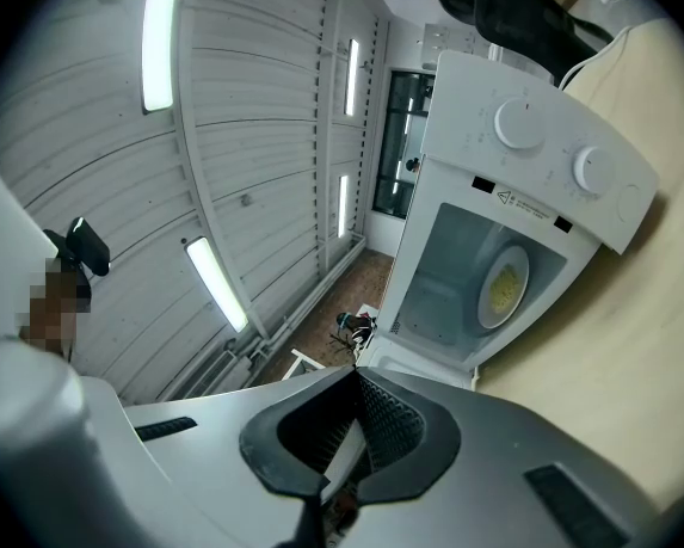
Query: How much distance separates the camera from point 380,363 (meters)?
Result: Seen from the camera, point 380,363 lies at a depth of 0.327 m.
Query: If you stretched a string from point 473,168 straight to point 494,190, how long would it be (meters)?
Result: The 3D distance between point 473,168 and point 494,190 comes to 0.044 m.
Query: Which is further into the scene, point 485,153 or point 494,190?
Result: Comparing point 494,190 and point 485,153, the more distant object is point 494,190.
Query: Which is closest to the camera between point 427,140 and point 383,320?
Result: Between point 427,140 and point 383,320, the one that comes first in depth is point 427,140.
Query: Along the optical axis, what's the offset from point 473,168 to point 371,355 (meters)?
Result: The range offset of point 371,355 beyond point 473,168 is 0.220 m.
